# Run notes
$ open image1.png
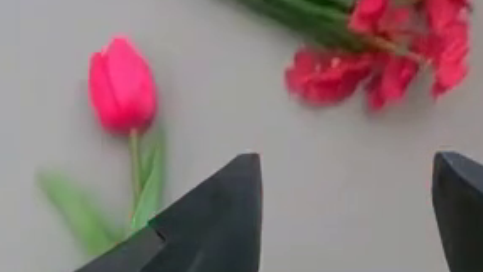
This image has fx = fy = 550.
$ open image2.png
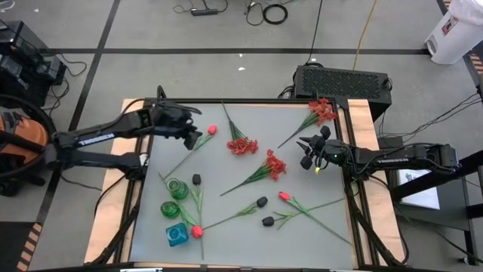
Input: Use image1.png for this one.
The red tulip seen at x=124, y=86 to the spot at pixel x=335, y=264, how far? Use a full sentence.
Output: A string stretched from the red tulip seen at x=124, y=86 to the spot at pixel x=335, y=264 would measure 14 cm.
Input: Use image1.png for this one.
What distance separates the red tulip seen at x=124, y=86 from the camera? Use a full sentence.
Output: As far as I can tell, the red tulip seen at x=124, y=86 is 27 cm from the camera.
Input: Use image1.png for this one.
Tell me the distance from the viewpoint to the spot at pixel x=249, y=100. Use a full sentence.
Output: The depth of the spot at pixel x=249, y=100 is 31 cm.
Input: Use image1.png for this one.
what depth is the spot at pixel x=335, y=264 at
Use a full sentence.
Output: The distance between the lens and the spot at pixel x=335, y=264 is 29 cm.
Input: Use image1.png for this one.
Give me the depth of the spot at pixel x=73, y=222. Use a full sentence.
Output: The distance from the camera to the spot at pixel x=73, y=222 is 28 cm.
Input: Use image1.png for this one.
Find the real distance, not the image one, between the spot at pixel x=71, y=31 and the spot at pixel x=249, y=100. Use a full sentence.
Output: The straight-line distance between the spot at pixel x=71, y=31 and the spot at pixel x=249, y=100 is 10 cm.
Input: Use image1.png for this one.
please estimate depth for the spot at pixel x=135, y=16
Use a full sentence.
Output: The camera is separated from the spot at pixel x=135, y=16 by 31 cm.
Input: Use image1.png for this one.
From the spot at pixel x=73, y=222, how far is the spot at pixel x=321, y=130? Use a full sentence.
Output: The real-world distance between the spot at pixel x=73, y=222 and the spot at pixel x=321, y=130 is approximately 14 cm.
